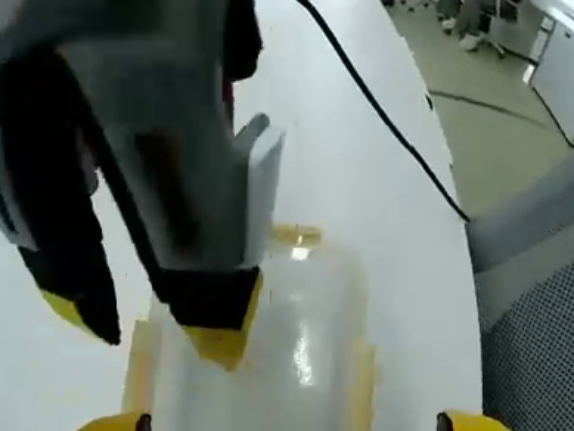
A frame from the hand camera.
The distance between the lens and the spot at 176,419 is 172 millimetres.
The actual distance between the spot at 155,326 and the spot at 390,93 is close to 365 millimetres.
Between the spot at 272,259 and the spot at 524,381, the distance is 223 millimetres.
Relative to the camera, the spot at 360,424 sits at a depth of 165 millimetres.
